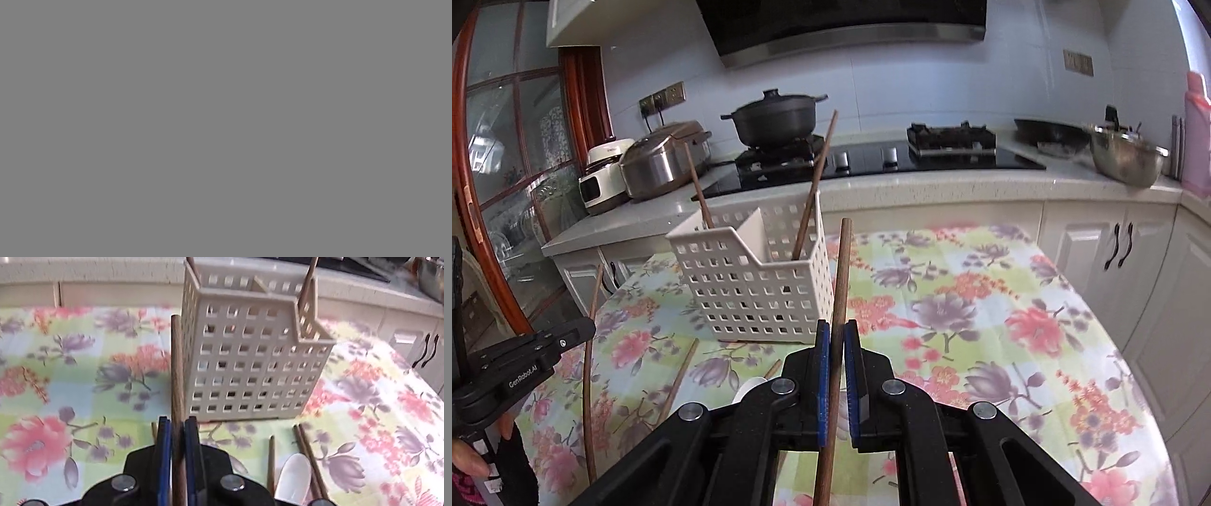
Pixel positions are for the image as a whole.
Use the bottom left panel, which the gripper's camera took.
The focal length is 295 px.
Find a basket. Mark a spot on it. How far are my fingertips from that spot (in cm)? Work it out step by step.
Where the fingertips would meet: pixel (177, 431), depth ≈ 13.1 cm
Basket: pixel (251, 360), depth ≈ 26.0 cm
Forward = object depth − fingertip depth = 26.0 − 13.1 = 12.9 cm
Right of the fingertips ≈ 6.6 cm
Down from the fingertips ≈ -2.9 cm
Distance = √(forward² + right² + down²) = √(12.9² + 6.6² + (-2.9)²) = 14.8 cm
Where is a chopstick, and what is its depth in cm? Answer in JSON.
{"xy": [179, 402], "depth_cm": 14.3}
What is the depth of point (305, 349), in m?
0.260
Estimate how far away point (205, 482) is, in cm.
8.0
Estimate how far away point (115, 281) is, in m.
0.486
